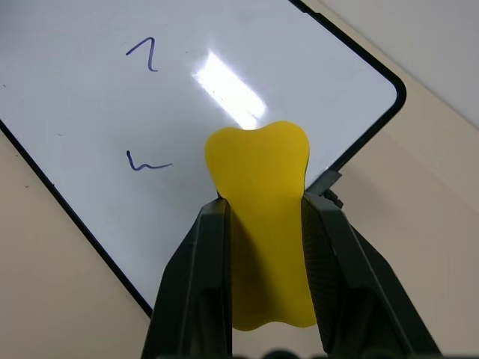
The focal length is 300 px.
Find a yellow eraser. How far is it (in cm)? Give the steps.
Location: (262, 195)
Opposite edges: (255, 129), (268, 323)
Apparent size = sqrt((268 - 255)^2 + (323 - 129)^2) = 194 px
True size ≈ 6.6 cm
Depth = focal length * true size / apparent size = 300 * 6.6 / 194 = 10.2 cm
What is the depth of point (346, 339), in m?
0.067
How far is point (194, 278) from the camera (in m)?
0.062
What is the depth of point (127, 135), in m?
0.164
